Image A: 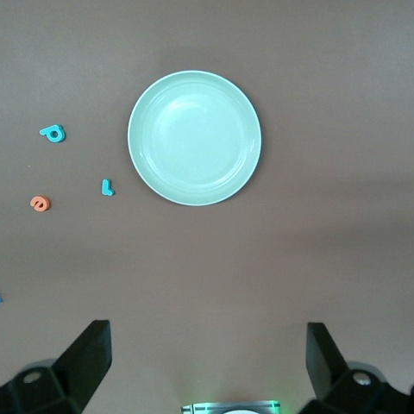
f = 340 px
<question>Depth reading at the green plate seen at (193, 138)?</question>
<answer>518 millimeters</answer>
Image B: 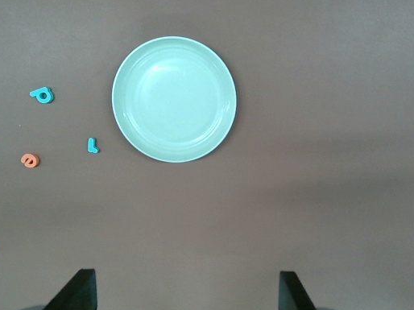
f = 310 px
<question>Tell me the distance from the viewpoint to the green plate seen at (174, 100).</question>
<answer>519 millimeters</answer>
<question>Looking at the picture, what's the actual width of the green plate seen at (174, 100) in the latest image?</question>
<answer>201 millimeters</answer>
